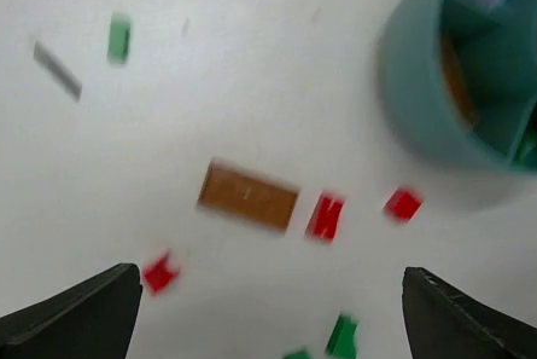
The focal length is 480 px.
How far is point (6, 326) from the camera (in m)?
0.093
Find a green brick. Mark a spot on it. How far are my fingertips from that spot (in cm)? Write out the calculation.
Where the fingertips would meet: at (268, 277), depth ≈ 14.9 cm
Green brick: at (121, 24), depth ≈ 30.4 cm
Ahead = object depth - fingertip depth = 30.4 - 14.9 = 15.5 cm
Right of the fingertips ≈ -10.1 cm
Down from the fingertips ≈ -14.5 cm
Straight-line distance = √(ahead² + right² + down²) = √(15.5² + (-10.1)² + (-14.5)²) = 23.5 cm
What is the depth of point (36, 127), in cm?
30.3
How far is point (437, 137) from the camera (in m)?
0.289
